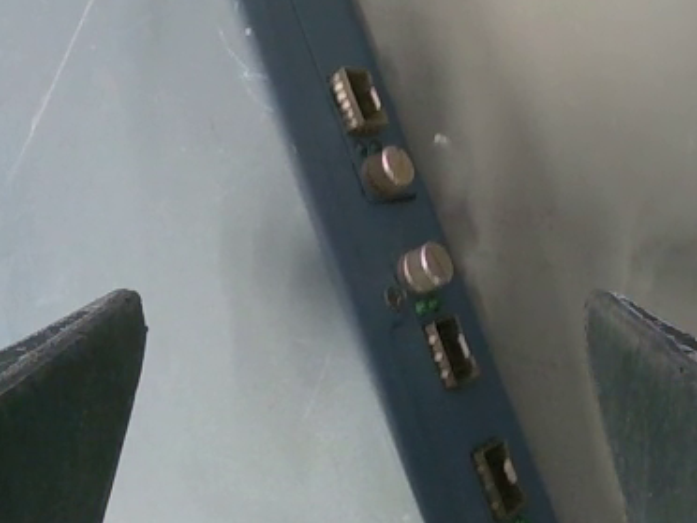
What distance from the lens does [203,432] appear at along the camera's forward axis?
19.1 centimetres

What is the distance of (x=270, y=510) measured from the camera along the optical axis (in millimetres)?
176

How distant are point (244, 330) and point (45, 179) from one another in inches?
3.94

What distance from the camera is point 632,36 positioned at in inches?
5.64

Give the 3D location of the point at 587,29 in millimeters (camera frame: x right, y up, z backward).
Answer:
(50, 49, -149)

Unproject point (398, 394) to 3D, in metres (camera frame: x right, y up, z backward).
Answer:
(0.010, -0.027, -0.151)

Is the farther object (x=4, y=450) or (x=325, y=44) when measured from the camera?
(x=325, y=44)

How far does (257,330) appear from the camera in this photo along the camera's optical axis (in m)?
0.170

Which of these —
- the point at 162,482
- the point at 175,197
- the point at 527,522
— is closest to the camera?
the point at 527,522

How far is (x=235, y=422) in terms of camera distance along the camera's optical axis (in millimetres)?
181

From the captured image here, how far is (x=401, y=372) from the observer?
6.08 inches

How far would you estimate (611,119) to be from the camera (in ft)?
0.488

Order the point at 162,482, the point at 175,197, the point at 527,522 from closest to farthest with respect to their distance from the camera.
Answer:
the point at 527,522 < the point at 175,197 < the point at 162,482

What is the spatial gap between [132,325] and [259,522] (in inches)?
2.53

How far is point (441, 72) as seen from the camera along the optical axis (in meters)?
0.176

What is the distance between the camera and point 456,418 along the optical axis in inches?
6.29

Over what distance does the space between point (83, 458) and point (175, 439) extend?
0.261ft

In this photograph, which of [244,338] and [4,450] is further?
[244,338]

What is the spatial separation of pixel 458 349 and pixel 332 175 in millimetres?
49

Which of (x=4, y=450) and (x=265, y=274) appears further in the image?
(x=265, y=274)

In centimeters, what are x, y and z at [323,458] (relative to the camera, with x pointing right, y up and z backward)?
(-0.5, -4.2, -16.1)

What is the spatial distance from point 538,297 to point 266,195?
6.6cm

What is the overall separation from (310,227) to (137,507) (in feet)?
0.372
